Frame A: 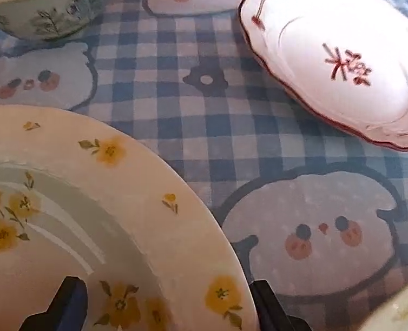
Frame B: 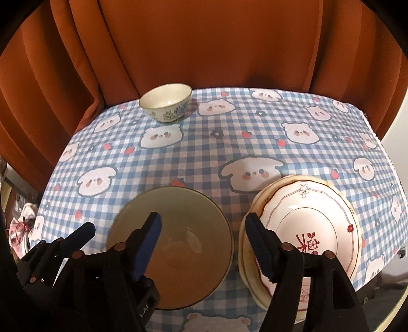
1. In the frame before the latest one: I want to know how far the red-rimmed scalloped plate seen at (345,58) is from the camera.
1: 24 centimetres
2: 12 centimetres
1
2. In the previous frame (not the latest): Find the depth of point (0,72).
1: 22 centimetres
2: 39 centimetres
1
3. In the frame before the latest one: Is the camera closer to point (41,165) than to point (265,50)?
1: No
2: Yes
2
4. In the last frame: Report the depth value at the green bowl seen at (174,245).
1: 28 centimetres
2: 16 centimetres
2
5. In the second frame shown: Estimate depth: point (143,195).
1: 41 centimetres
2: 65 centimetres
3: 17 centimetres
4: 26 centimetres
3
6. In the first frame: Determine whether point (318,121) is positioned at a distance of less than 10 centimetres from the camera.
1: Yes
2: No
2
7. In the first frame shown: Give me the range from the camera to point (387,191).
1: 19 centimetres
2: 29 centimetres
1
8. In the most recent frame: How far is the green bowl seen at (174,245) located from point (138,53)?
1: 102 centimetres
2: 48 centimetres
2
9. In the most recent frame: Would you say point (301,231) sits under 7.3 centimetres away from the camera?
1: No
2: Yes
1
